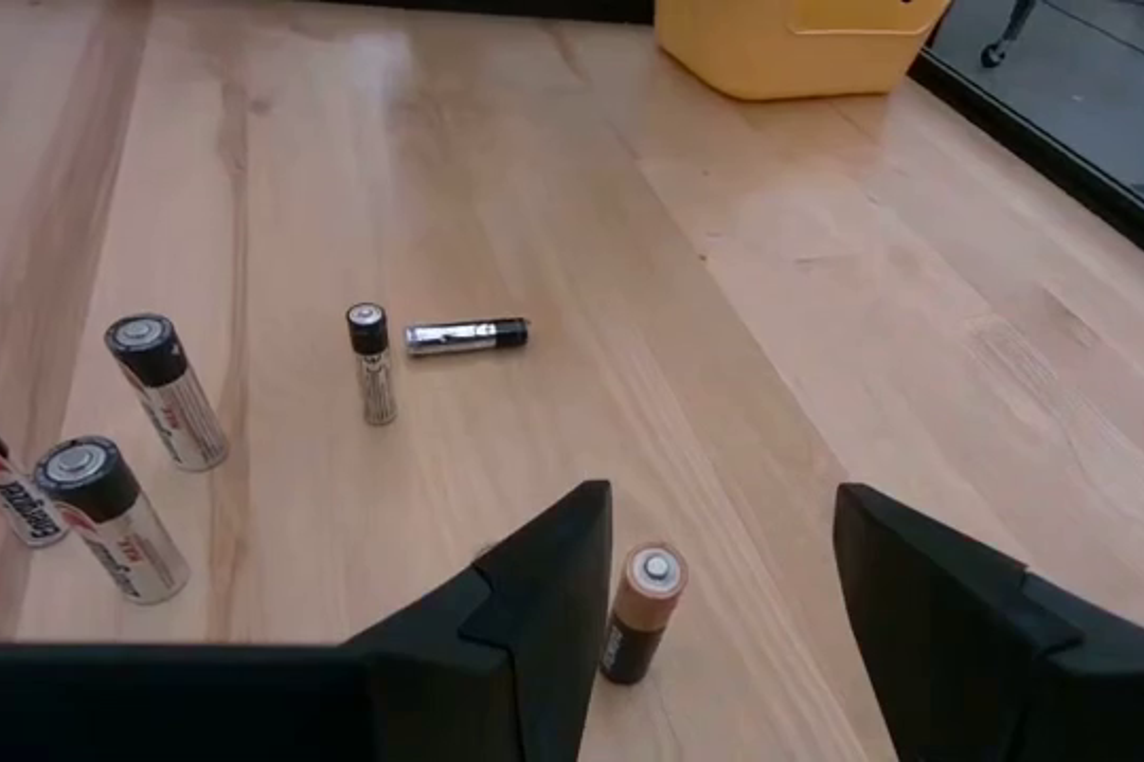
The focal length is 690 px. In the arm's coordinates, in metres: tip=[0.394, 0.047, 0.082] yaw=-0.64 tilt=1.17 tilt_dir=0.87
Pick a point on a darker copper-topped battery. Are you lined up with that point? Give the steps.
Darker copper-topped battery: pixel (642, 614)
Going straight down, the gripper lands at: (657, 723)
Error right in the image ~ -0.008 m
Error up in the image ~ 0.008 m
Image right, in the arm's axes = (cos(yaw), sin(yaw)) = (cos(-0.64), sin(-0.64)) = (0.802, -0.597)
Image up, in the arm's axes = (-sin(yaw), cos(yaw)) = (0.597, 0.802)
Move = error right * image right + error up * image up = -0.008 * (0.802, -0.597) + 0.008 * (0.597, 0.802) = (-0.002, 0.011) m
New position = tip + move = (0.394, 0.047) + (-0.002, 0.011) = (0.392, 0.058) m
Distance to move = sqrt((-0.002)**2 + 0.011**2) = 0.011 m
Lined up (within 0.02 m)? 0.011 < 0.02, so yes
